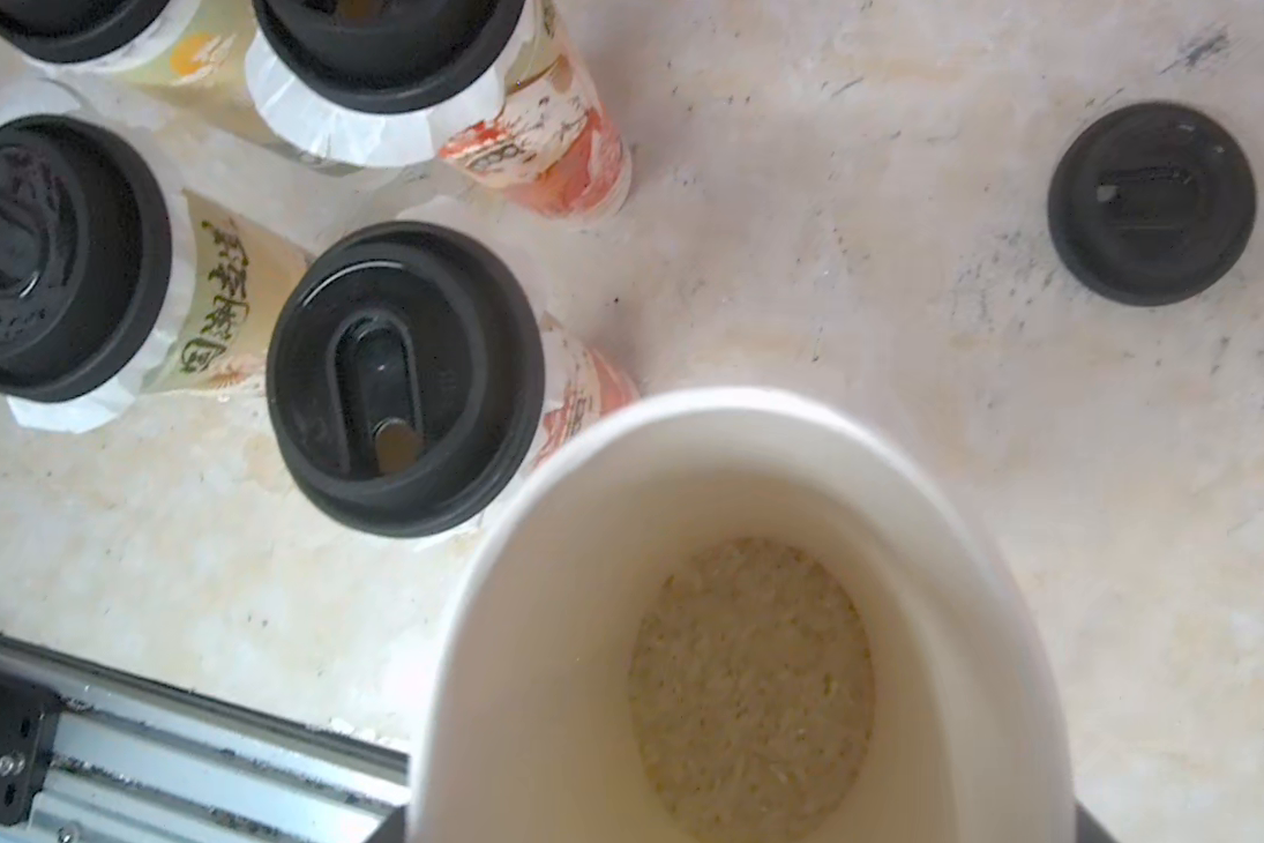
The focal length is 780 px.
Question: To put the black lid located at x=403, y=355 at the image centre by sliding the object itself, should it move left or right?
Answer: right

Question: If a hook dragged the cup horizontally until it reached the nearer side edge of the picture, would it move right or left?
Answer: left

